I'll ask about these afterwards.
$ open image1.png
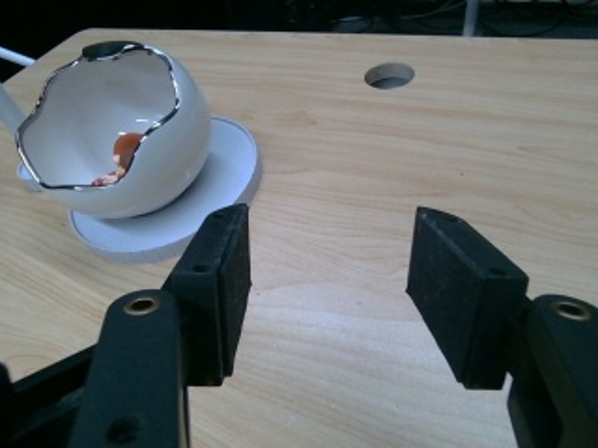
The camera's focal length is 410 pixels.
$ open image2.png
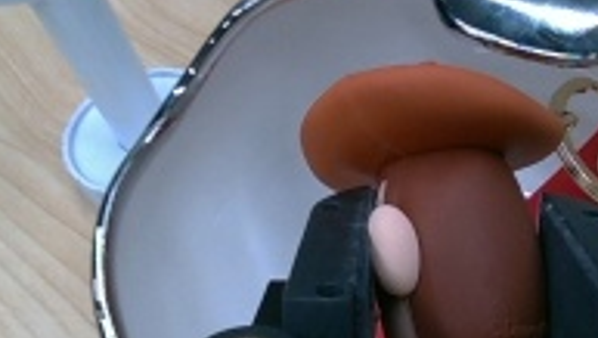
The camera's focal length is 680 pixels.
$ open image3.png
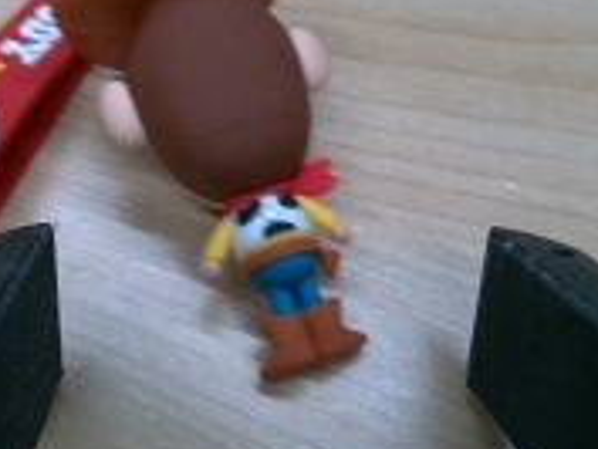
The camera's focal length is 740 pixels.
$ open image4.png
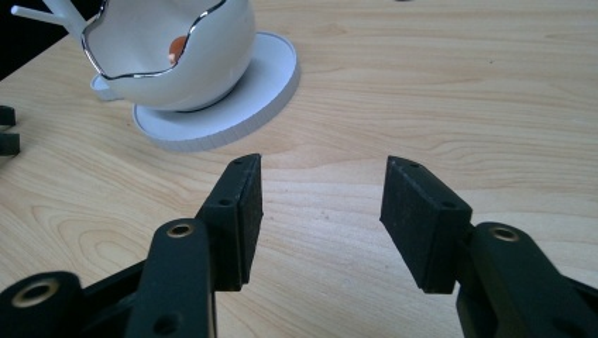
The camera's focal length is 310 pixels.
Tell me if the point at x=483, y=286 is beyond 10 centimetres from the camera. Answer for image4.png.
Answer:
Nope.
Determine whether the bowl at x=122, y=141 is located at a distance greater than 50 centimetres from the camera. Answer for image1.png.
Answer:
Nope.
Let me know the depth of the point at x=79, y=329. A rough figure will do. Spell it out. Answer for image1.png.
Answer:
Twenty-eight centimetres.
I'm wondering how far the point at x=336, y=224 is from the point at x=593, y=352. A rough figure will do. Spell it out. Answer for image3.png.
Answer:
Four centimetres.
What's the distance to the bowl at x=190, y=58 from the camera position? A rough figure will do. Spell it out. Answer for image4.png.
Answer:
Twenty-one centimetres.
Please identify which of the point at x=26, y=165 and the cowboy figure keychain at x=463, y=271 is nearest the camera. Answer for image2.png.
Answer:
The cowboy figure keychain at x=463, y=271.
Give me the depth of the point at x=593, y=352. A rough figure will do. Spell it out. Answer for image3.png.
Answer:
Seven centimetres.
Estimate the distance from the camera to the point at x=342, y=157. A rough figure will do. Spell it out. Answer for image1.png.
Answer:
Thirty-four centimetres.
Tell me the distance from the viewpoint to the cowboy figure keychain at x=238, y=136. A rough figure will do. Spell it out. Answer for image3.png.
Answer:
Ten centimetres.
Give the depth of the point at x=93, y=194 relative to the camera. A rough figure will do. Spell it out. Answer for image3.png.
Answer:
Twelve centimetres.
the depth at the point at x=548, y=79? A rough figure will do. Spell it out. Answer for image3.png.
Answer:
Fourteen centimetres.
